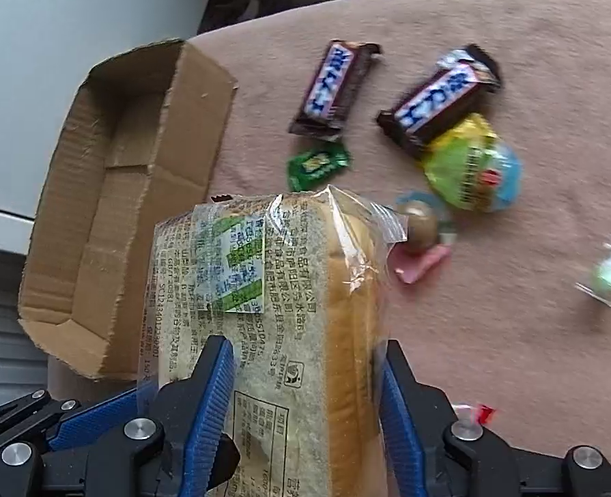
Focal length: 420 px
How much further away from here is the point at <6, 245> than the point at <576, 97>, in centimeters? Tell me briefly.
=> 18.9 cm more distance.
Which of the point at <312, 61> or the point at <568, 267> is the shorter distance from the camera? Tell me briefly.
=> The point at <568, 267> is closer to the camera.
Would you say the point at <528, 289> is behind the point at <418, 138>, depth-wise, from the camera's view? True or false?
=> False
